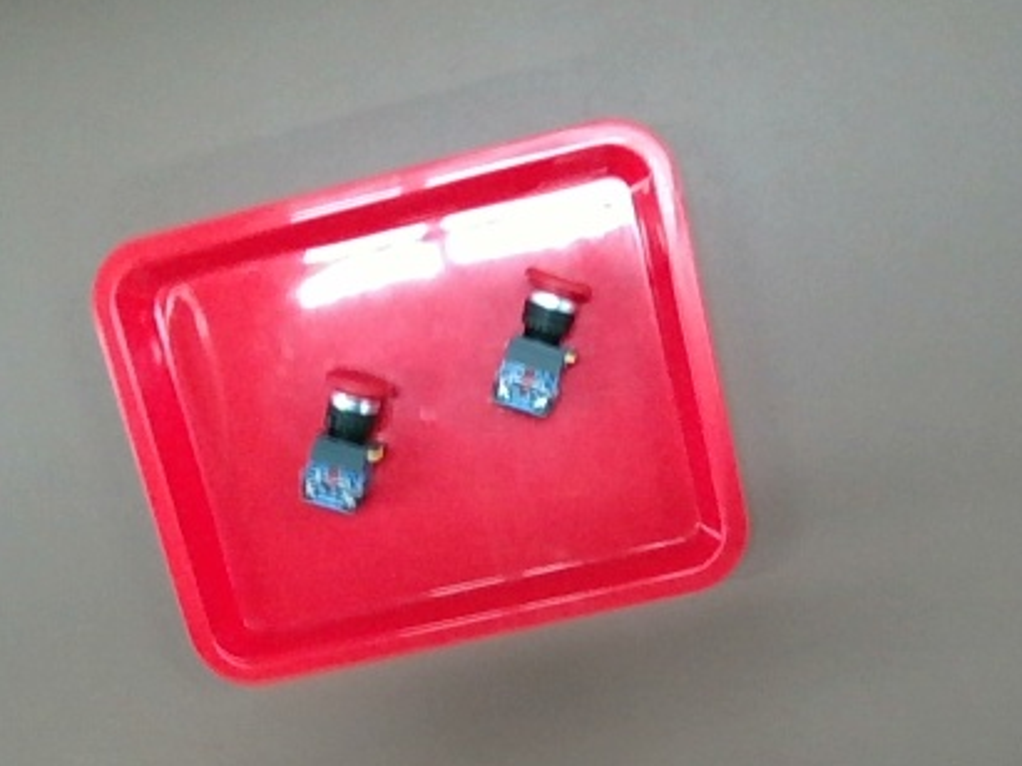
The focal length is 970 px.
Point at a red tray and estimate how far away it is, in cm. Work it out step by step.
Pixel: (506, 521)
Endpoints: (144, 477), (710, 340)
Apparent size = √((710 - 144)² + (477 - 340)²) = 582 px
Physical size ≈ 32.9 cm
Distance = focal length · physical size / apparent size = 970 · 32.9 / 582 = 54.8 cm
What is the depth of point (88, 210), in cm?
55.5
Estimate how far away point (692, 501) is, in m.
0.566
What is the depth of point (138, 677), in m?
0.601
